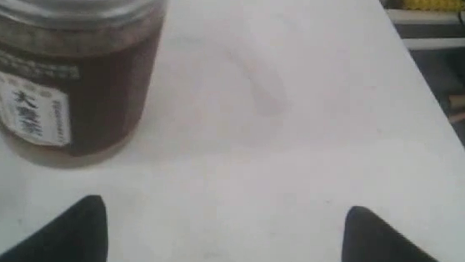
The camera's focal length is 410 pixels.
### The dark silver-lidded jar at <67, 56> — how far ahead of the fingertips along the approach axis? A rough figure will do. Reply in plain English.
Along the gripper's pointing direction, the dark silver-lidded jar at <67, 56> lies ahead of the fingertips by 3 cm.

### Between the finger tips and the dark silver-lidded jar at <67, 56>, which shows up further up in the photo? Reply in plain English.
The dark silver-lidded jar at <67, 56> is further up in the photo.

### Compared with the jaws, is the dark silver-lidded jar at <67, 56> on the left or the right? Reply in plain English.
In the photo, the dark silver-lidded jar at <67, 56> is found to the left of the gripper.

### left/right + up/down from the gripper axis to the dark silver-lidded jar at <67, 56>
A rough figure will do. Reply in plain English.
The alignment correction needed for the dark silver-lidded jar at <67, 56> in gripper coordinates is 5 cm left and 4 cm up.

